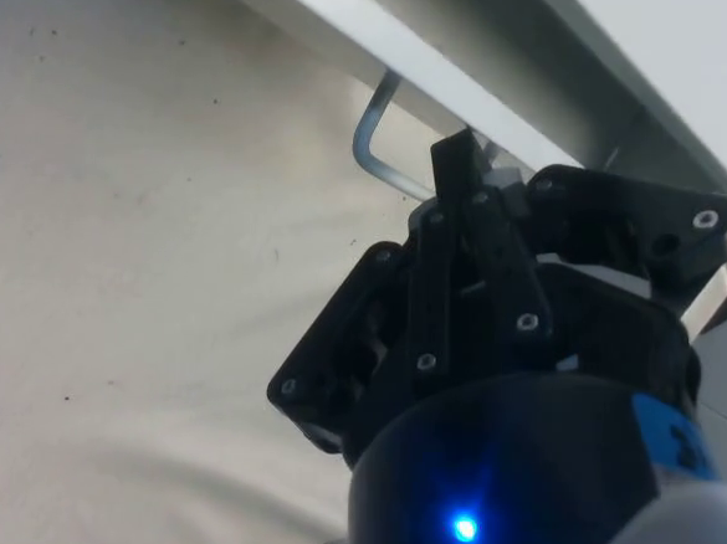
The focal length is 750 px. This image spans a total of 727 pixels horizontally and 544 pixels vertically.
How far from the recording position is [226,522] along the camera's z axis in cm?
75.5

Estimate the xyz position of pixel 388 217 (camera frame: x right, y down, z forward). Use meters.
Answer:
(0.023, -0.051, 0.705)

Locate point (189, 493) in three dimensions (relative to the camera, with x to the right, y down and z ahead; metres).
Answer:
(-0.163, 0.208, 0.711)

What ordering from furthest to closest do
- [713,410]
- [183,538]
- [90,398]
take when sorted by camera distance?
[713,410], [183,538], [90,398]

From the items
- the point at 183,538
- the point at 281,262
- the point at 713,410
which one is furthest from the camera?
the point at 713,410

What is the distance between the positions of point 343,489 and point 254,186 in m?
0.390

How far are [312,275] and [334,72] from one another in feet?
0.594

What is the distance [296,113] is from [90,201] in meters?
0.172

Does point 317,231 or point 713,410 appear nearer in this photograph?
point 317,231

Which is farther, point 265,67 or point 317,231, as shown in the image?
point 317,231

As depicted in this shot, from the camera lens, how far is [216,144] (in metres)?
0.575

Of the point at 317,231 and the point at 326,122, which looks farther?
the point at 317,231

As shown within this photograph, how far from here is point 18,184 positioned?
1.658 ft

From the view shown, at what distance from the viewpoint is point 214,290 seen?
24.82 inches

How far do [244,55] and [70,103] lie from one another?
5.03 inches

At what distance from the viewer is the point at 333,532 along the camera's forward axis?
2.817ft

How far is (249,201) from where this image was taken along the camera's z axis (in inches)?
24.10

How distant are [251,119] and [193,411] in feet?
0.872

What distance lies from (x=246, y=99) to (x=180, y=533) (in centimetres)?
41.9

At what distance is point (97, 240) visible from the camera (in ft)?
1.816

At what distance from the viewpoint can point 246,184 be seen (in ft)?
1.981

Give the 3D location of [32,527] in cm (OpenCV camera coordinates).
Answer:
(-27.2, 21.0, 62.7)

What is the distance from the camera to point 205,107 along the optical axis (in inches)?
21.92
